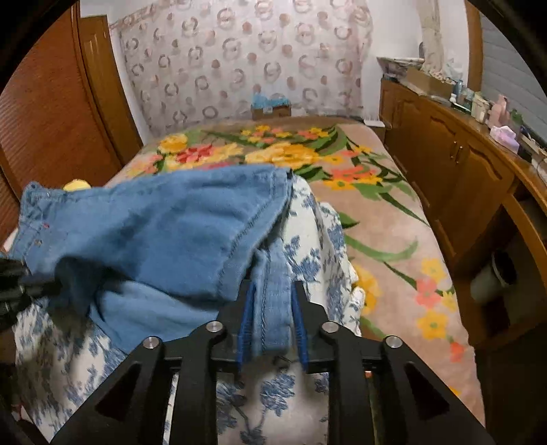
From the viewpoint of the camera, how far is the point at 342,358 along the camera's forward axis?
0.06 metres

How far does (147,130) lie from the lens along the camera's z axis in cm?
180.0

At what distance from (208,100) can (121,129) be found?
836mm

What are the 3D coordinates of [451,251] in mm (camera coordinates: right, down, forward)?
(975, 100, 867)

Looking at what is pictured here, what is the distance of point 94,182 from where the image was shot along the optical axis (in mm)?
848

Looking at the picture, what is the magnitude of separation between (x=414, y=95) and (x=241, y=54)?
4.517 ft

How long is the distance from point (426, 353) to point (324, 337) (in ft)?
1.40

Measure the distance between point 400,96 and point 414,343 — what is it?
1.66m

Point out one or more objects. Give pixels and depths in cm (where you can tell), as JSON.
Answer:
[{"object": "curtain", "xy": [239, 58], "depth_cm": 132.1}, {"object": "cardboard box", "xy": [270, 108], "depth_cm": 153.0}, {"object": "hem band", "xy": [272, 315]}]

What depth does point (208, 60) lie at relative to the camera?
1.32 meters

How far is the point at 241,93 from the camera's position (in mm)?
1564

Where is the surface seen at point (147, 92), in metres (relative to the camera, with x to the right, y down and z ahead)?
(-1.260, -1.388, 1.486)

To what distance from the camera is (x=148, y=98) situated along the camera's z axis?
60.38 inches

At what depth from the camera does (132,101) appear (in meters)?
1.50

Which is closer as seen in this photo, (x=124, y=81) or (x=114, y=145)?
(x=114, y=145)

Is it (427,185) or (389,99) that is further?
(389,99)

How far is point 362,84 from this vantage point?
1.42m

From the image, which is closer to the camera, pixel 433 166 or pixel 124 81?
pixel 433 166
